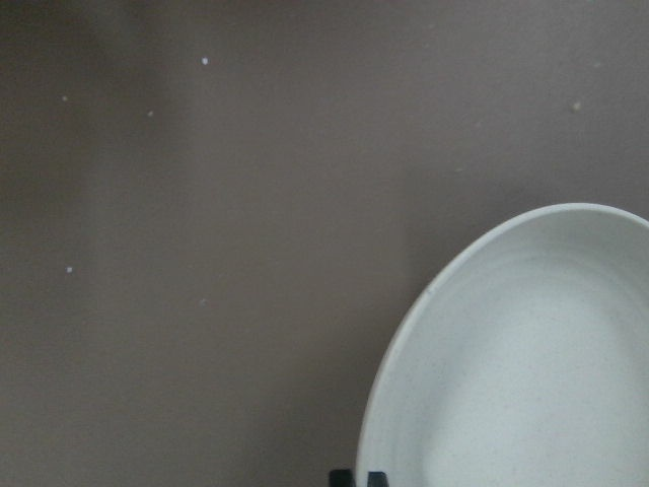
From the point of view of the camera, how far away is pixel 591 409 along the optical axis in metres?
0.218

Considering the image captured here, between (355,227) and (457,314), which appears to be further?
(355,227)

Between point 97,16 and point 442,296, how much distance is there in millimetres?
217

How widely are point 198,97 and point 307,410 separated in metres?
0.165

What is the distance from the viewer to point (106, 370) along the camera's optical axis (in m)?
0.220

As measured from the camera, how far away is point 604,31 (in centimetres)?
27.1

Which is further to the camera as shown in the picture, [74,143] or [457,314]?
[74,143]

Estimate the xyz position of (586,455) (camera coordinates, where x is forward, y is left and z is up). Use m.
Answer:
(0.215, -0.120, -0.096)

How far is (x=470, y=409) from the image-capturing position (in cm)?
20.4

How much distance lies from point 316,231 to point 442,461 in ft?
0.388

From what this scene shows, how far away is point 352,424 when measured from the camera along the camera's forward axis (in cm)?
23.0

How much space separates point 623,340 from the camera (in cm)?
22.1

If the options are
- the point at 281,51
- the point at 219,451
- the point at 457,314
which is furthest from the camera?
the point at 281,51

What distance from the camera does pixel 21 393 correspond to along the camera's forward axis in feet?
0.705

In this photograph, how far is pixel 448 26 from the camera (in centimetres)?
25.9

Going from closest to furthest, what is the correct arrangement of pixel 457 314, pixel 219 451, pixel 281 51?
pixel 457 314 < pixel 219 451 < pixel 281 51

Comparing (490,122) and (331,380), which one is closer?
(331,380)

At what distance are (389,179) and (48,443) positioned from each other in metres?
0.205

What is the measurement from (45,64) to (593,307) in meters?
0.289

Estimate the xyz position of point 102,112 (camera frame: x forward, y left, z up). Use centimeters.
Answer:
(23.3, 11.0, 6.6)

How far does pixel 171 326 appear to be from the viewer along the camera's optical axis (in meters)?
0.225

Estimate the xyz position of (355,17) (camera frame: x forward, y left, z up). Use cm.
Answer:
(25.3, -1.6, 12.3)

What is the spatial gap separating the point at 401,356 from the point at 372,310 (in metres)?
0.053
